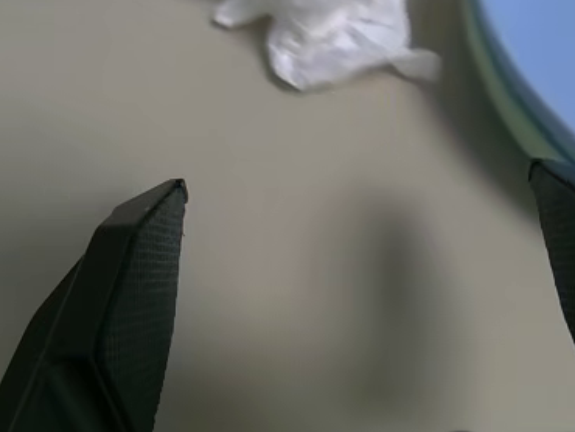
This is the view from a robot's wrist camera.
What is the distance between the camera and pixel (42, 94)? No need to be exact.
It's about 18 cm away.

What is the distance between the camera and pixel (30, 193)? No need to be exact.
It's about 16 cm away.

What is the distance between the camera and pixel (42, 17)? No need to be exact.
It's about 19 cm away.

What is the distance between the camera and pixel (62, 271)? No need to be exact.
It's about 15 cm away.

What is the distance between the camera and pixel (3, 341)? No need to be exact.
It's about 14 cm away.

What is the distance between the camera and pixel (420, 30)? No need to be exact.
It's about 21 cm away.

